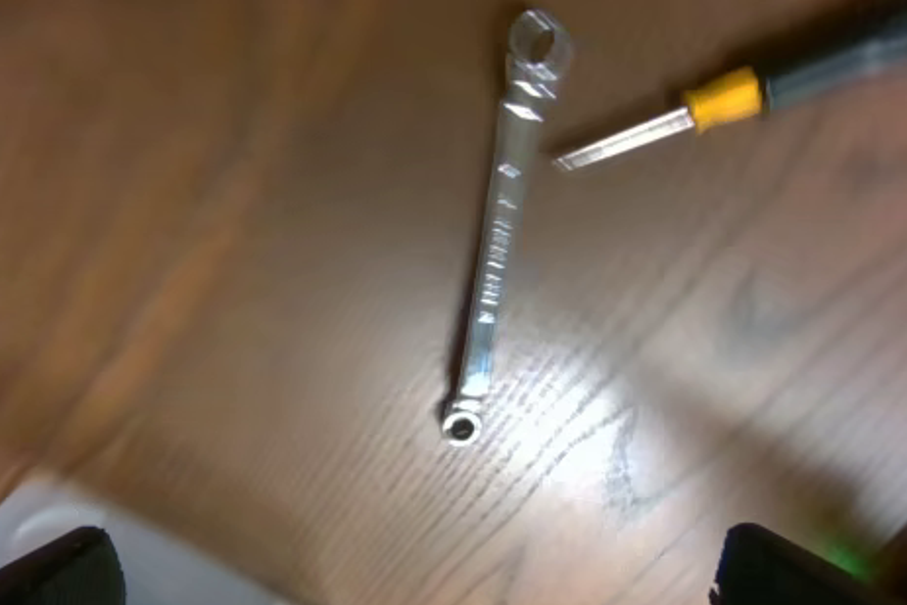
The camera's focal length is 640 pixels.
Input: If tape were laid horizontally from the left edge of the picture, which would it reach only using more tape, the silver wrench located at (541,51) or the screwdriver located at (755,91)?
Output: the screwdriver
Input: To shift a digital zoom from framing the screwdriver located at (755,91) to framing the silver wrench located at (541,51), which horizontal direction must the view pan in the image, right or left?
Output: left
